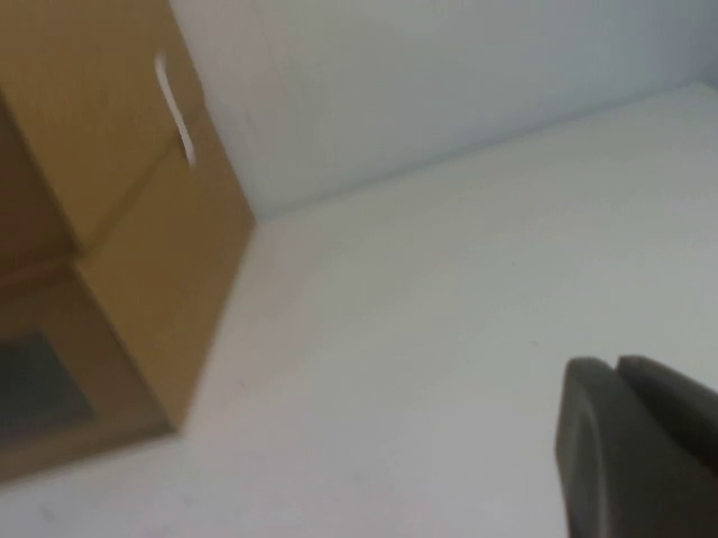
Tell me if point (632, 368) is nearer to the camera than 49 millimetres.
no

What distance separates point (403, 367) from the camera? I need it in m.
It's 0.461 metres away.

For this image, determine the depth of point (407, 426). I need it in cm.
Point (407, 426) sits about 41.0 centimetres away.

